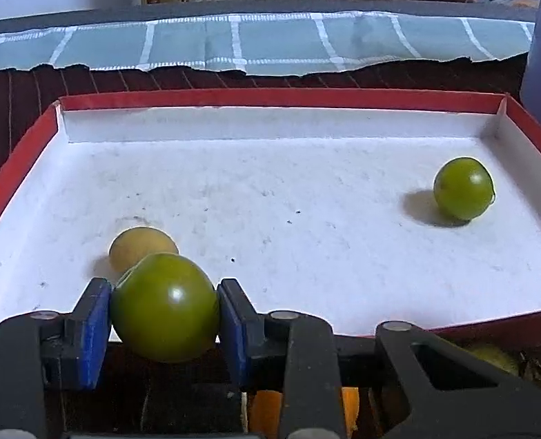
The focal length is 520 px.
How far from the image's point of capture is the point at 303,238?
0.868 feet

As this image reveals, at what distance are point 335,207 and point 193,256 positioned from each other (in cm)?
8.4

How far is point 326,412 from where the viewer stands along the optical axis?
7.4cm

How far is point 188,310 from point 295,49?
397 mm

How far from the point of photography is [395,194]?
294 mm

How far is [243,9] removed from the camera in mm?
556

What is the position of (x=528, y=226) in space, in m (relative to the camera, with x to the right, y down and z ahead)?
(0.152, 0.007, 0.276)

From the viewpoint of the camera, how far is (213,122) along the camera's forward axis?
328 mm

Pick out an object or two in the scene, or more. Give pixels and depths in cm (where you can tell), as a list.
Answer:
- white floor (307, 205): 28.5 cm
- small tan fruit (138, 247)
- green round fruit (165, 307): 13.3 cm

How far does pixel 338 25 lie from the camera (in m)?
0.524

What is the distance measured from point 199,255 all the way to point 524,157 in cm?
22.2

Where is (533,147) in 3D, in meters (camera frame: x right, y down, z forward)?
(0.175, -0.042, 0.308)

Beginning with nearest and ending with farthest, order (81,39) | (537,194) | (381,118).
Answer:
(537,194), (381,118), (81,39)

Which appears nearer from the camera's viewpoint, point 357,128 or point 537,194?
point 537,194

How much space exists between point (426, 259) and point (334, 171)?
85 millimetres

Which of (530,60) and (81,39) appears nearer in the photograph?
(530,60)

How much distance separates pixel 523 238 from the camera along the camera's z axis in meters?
0.269

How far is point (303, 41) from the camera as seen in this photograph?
49.6cm
